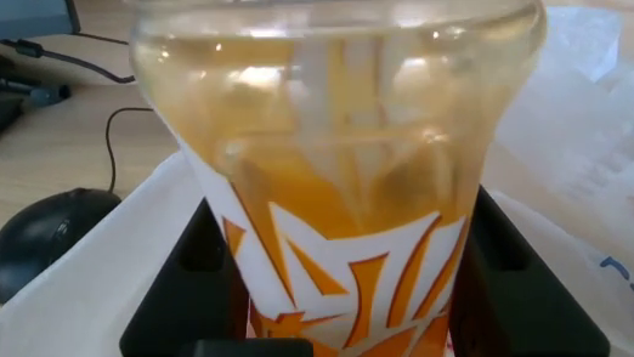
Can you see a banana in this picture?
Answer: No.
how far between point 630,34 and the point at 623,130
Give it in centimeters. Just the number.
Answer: 30.4
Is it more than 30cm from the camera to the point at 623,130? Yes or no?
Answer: No.
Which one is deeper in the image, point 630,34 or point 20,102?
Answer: point 20,102
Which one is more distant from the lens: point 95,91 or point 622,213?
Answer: point 95,91
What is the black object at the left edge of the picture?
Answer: A computer mouse.
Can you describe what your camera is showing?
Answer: Your black gripper fingers are around a clear container with an orange and white design, above white plastic, with a black computer mouse and cables on a light wooden surface to the left.
